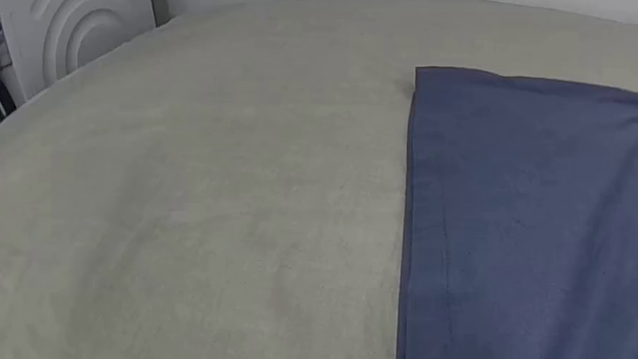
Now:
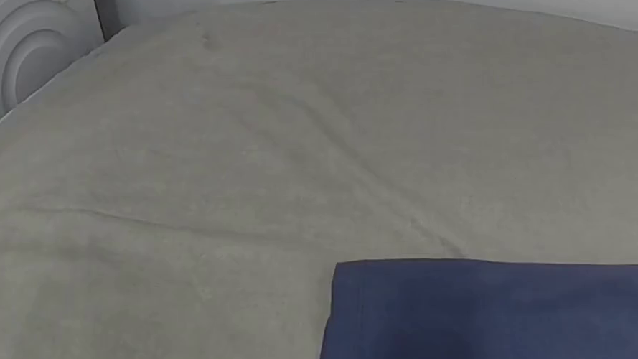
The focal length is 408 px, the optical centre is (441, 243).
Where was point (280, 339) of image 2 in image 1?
[369, 144]
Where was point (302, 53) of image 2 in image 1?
[355, 23]
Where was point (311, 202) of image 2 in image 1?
[382, 89]
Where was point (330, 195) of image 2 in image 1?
[396, 86]
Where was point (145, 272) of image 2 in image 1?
[253, 122]
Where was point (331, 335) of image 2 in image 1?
[407, 140]
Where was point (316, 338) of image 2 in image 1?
[396, 143]
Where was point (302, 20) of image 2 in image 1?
[347, 6]
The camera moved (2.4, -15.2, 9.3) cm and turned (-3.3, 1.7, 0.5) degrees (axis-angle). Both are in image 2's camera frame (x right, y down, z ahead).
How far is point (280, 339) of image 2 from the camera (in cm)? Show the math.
In image 1: (369, 144)
Lens distortion: too large to triangulate
Depth by eye ≈ 21.8 cm
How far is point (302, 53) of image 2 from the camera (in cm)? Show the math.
In image 1: (355, 23)
Lens distortion: too large to triangulate
Depth by eye ≈ 52.3 cm
